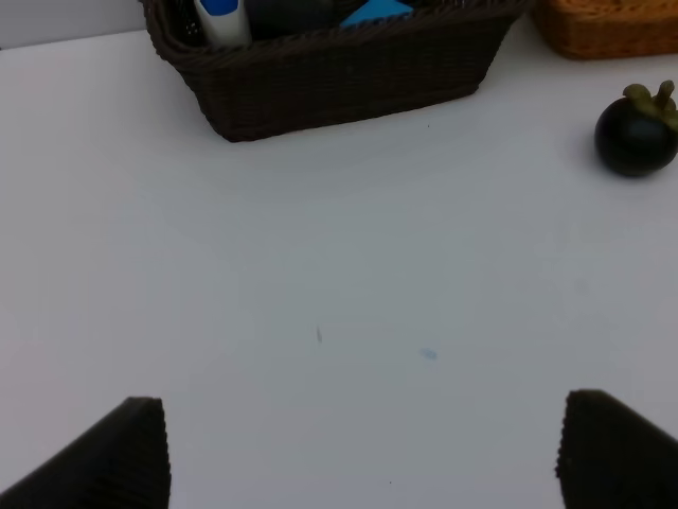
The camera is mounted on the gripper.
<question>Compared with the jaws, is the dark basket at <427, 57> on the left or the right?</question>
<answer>The answer is right.</answer>
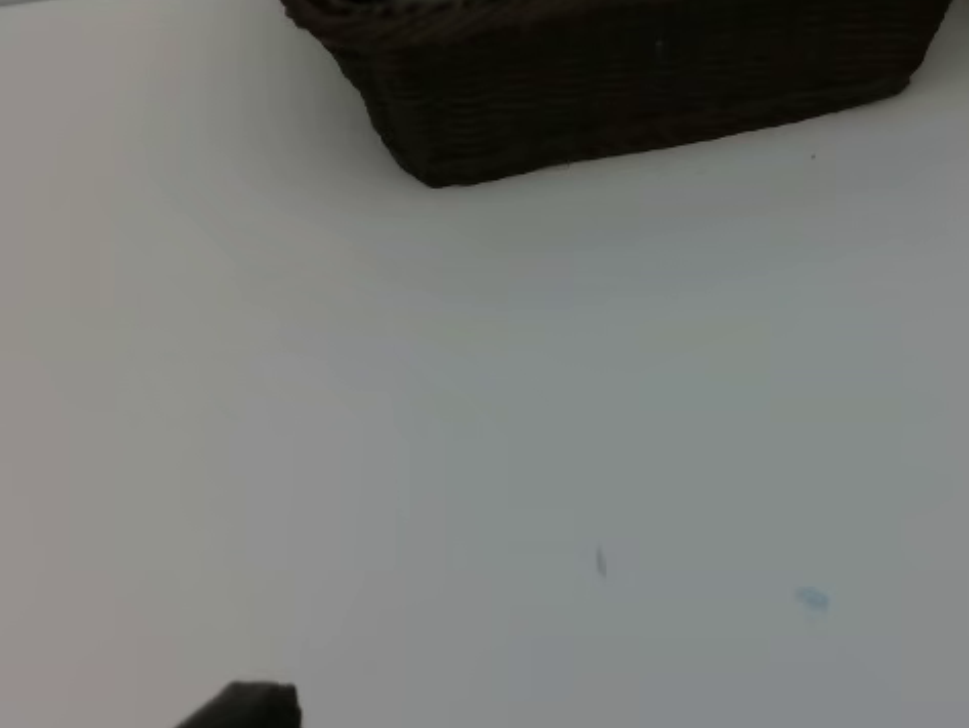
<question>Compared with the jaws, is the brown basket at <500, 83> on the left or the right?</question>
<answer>The answer is left.</answer>
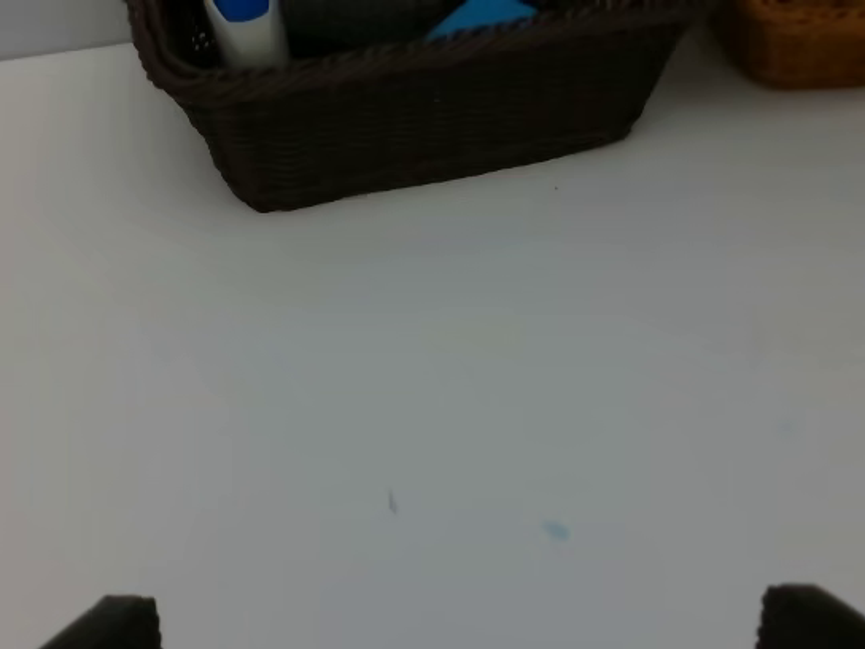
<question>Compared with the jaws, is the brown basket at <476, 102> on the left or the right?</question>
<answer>The answer is right.</answer>
